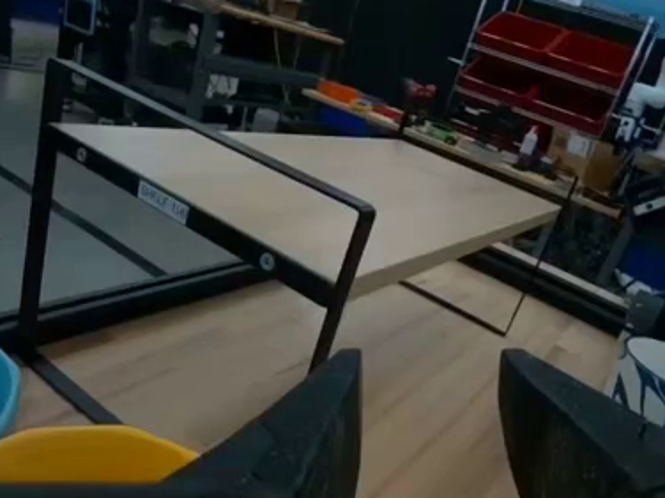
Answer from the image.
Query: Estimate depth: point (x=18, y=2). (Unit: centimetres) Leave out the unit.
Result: 443.3
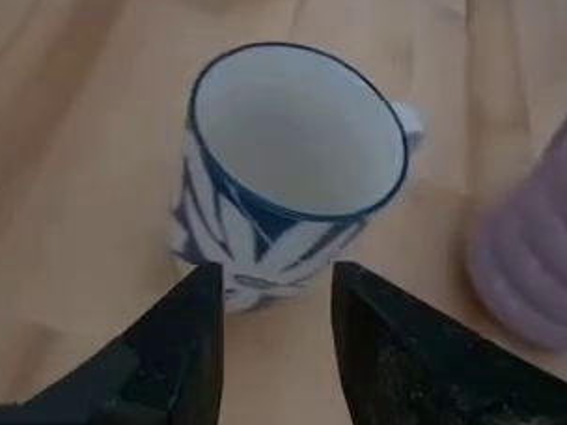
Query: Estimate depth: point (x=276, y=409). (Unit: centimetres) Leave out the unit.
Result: 27.6
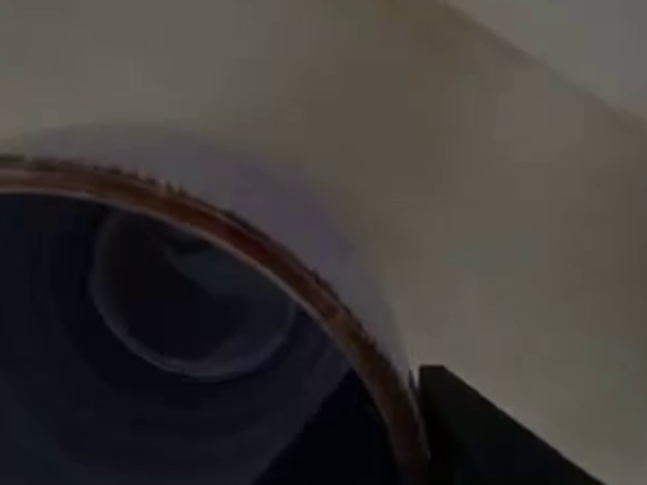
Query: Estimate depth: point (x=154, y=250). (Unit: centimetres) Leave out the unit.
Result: 16.9
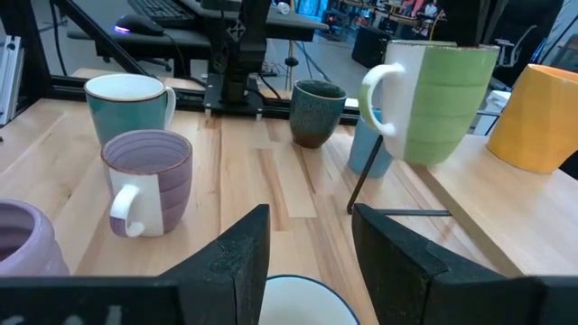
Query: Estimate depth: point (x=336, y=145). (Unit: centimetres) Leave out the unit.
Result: 60.6
